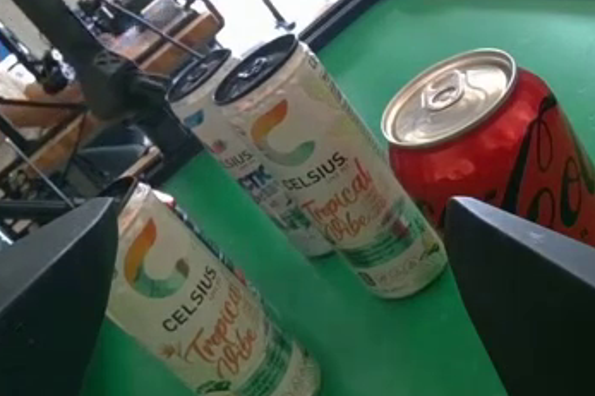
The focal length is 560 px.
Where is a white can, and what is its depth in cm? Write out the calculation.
Position in the image: (186, 306)
Endpoints: (158, 357), (240, 274)
Span in pixels = √((240 - 158)² + (357 - 274)²) = 117 px
Physical span ≈ 5.4 cm
Distance from the camera = focal length × physical span / span in pixels = 560 × 5.4 / 117 = 25.8 cm
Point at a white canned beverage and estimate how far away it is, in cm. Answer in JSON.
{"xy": [282, 102], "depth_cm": 27.0}
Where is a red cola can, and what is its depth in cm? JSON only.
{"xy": [479, 134], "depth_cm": 19.2}
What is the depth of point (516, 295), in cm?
8.4
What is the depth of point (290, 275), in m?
0.421
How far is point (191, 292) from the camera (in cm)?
24.9
